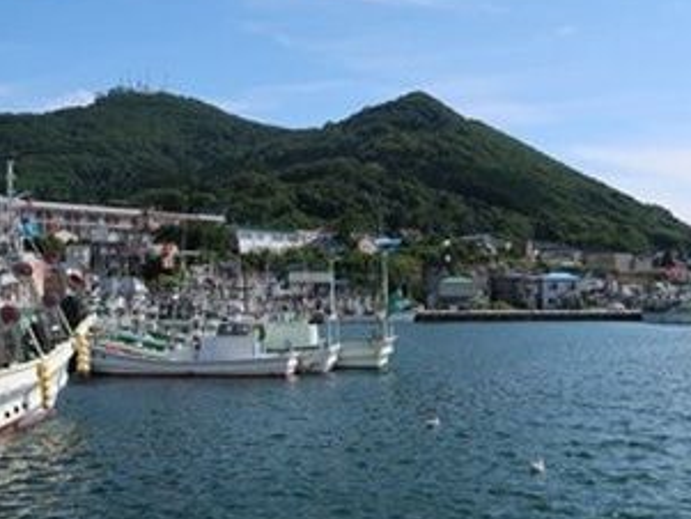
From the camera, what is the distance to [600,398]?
50514 mm

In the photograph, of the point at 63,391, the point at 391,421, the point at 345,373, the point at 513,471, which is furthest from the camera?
the point at 345,373

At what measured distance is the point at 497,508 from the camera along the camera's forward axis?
942 inches

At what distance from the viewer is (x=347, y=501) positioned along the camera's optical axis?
81.7 ft

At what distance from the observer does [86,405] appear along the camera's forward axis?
46.5m

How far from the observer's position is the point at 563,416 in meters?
42.7

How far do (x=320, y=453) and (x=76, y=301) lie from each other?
3730cm

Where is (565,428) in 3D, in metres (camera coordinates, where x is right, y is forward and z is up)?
(8.62, 38.82, -6.61)

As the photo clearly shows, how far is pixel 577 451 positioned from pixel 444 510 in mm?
10677

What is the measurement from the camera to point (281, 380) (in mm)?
59975

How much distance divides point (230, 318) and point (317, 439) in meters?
41.0

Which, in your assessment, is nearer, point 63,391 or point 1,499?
point 1,499

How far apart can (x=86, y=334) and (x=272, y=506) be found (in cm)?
3642

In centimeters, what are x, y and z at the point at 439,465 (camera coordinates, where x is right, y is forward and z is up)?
(289, 3051, -632)

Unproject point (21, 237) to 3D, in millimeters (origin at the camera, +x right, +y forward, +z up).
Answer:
(-20973, 65696, 1367)

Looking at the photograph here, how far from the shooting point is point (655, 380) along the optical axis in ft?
204

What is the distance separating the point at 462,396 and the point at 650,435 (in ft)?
55.6

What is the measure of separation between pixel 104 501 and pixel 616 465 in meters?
15.3

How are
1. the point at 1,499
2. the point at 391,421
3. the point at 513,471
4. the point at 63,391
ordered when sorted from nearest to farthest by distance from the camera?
the point at 1,499 → the point at 513,471 → the point at 391,421 → the point at 63,391

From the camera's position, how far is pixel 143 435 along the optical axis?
36.8m

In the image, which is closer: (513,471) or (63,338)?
(513,471)

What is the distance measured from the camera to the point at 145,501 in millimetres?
24670

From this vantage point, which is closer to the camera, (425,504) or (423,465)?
(425,504)
